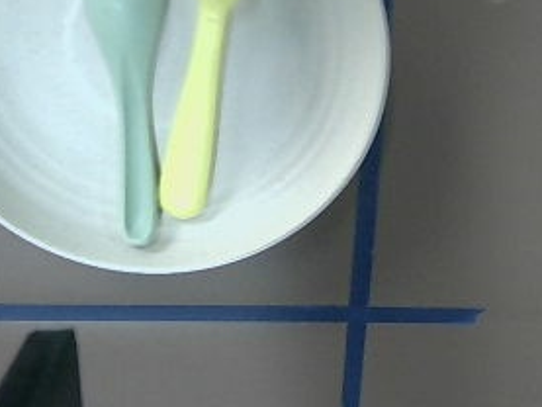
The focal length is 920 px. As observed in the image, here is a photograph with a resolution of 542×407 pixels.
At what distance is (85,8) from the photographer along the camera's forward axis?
0.370m

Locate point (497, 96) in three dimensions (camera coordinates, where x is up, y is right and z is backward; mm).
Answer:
(48, 102, -408)

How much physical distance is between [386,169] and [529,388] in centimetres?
15.4

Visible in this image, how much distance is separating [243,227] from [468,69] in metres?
0.123

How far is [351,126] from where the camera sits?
1.284 feet

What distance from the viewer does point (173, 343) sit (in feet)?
1.541

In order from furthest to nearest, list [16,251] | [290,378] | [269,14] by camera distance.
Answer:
[290,378], [16,251], [269,14]

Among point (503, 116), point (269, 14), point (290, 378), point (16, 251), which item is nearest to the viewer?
point (269, 14)

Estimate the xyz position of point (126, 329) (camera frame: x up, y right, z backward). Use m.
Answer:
(-0.062, -0.072, -0.465)

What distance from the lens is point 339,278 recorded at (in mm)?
454

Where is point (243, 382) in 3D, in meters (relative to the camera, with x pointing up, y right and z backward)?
(-0.092, -0.014, -0.483)

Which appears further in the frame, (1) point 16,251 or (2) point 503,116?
(1) point 16,251

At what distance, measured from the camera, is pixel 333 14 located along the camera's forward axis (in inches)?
14.91

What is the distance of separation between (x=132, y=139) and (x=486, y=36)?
0.161m

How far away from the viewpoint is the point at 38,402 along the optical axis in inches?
4.88

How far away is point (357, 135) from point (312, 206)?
3.7 centimetres

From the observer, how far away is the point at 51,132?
0.402 m

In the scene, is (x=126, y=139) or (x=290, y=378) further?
(x=290, y=378)

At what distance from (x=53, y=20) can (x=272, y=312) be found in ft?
0.588

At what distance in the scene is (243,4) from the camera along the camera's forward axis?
37.9 centimetres

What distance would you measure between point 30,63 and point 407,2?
163 millimetres

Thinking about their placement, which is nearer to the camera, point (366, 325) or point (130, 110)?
point (130, 110)

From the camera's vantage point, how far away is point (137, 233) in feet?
1.350
